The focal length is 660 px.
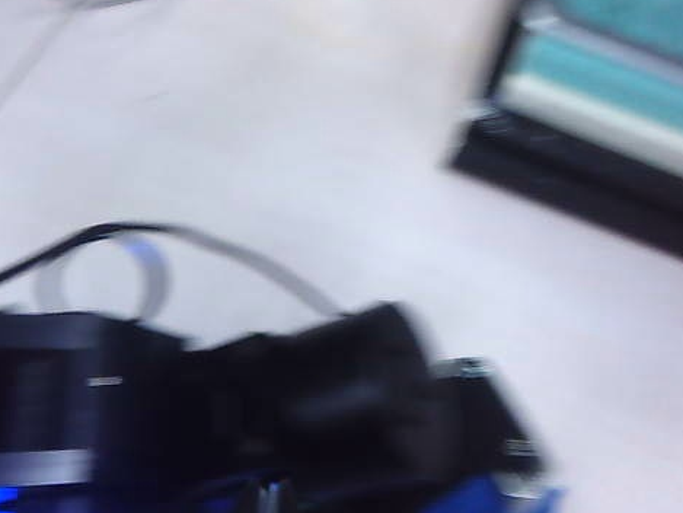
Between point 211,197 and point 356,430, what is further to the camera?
point 211,197

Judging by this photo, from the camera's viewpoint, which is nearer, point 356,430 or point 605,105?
point 356,430

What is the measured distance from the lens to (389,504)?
29.3 centimetres

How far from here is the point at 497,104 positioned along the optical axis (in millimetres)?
476

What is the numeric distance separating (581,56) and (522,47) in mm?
41

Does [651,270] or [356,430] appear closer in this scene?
[356,430]

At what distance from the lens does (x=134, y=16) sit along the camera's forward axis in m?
0.529

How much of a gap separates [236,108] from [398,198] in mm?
143

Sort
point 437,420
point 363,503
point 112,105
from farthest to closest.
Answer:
1. point 112,105
2. point 363,503
3. point 437,420

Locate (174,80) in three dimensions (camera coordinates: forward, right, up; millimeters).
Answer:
(508, -130, 136)

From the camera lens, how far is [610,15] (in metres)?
0.456

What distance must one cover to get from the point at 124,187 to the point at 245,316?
12.9 centimetres

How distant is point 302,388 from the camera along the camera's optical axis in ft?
0.693

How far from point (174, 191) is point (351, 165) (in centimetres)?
13.3

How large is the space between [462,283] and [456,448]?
0.637 feet

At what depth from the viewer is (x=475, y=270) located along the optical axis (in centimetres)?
47.7

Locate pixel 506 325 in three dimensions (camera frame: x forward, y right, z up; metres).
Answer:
(0.463, 0.114, -0.048)

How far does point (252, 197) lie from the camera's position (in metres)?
0.476

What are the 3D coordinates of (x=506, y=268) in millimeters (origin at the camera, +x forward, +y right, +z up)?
(481, 119, -9)

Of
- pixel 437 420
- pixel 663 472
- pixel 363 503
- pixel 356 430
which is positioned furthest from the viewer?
pixel 663 472

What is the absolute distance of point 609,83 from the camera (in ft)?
1.462

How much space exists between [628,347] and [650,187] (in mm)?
114

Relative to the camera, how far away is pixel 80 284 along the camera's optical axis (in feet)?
1.419
